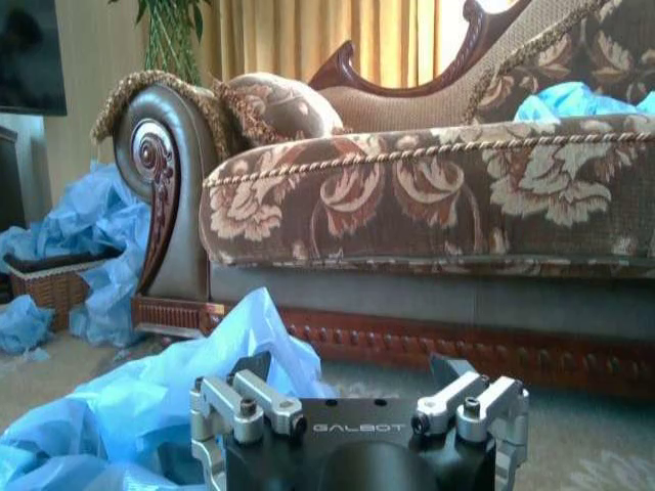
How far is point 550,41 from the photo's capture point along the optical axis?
114.8 centimetres

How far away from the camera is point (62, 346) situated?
1.106 meters

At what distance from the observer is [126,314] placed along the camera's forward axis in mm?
1095

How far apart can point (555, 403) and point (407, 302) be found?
1.240ft

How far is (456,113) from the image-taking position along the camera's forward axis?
143.2 cm

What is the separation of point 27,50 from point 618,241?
2476mm

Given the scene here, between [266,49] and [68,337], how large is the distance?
1.919 meters

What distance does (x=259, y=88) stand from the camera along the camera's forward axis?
3.040 ft

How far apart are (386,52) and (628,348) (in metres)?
1.910

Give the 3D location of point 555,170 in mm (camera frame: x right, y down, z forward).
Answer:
(392, -107, 576)

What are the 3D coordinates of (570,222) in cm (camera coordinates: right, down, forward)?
(41.0, -3.8, 56.4)

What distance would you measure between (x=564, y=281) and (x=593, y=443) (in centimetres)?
23.8

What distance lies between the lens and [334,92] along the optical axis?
162.5cm

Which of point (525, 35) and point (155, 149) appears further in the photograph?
point (525, 35)

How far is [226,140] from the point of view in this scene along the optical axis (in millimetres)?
907

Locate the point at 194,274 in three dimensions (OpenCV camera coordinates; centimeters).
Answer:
(-36.8, 4.6, 89.9)

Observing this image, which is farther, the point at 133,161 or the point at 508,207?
the point at 133,161

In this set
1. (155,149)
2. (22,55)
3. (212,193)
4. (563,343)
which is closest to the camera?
(563,343)

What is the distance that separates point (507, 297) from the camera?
682mm

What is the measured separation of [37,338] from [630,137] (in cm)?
160.9

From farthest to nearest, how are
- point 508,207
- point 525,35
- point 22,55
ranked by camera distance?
point 22,55 → point 525,35 → point 508,207

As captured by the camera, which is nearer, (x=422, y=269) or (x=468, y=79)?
(x=422, y=269)

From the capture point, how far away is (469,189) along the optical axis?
2.018ft
